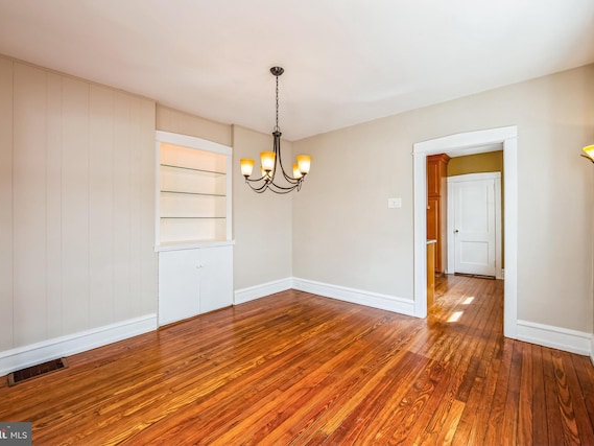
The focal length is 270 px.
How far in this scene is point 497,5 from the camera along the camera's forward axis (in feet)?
6.14

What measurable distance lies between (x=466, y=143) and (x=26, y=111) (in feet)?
14.7

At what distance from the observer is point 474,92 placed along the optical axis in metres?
3.11

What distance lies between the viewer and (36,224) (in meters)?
2.47

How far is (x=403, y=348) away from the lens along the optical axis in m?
2.77

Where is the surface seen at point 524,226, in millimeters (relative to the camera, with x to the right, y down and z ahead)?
(2359, 33, 2858)

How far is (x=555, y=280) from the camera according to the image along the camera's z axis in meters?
2.71

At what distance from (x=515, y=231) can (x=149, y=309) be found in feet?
13.7

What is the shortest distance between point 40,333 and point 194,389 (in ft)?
5.42

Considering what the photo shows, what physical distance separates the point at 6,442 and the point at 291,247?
3934mm

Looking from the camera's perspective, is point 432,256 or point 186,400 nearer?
point 186,400

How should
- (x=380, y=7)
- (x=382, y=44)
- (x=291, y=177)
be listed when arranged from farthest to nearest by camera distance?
(x=291, y=177)
(x=382, y=44)
(x=380, y=7)

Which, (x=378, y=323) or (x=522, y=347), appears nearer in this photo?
(x=522, y=347)

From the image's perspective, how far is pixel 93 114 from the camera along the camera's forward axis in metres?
2.79

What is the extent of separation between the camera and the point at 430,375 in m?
2.29

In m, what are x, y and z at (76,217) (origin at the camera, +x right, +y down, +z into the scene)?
(-2.21, -0.05, 2.69)

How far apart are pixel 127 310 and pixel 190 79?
2.60 metres

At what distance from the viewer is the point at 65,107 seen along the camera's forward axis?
8.62ft

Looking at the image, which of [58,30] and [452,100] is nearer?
[58,30]

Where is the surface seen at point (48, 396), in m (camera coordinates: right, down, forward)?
(-1.86, 1.30, 2.01)

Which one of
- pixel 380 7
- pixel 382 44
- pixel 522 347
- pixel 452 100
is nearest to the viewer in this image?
pixel 380 7

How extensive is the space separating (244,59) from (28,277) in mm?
2767

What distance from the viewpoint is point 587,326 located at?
2.56 metres
